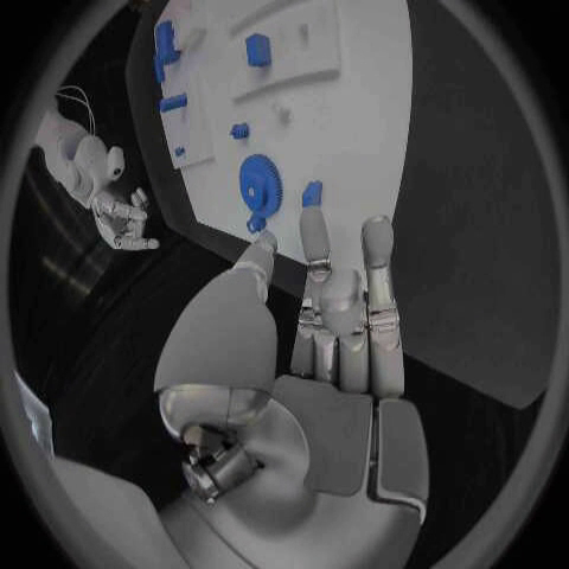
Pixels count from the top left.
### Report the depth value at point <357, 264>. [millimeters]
168 mm

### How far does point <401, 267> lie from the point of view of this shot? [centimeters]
14.2 cm

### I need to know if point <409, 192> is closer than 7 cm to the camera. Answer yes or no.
no

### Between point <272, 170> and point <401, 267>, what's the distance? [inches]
6.1 in

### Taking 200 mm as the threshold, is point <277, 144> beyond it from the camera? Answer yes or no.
no

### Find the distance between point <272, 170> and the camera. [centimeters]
15.3 cm

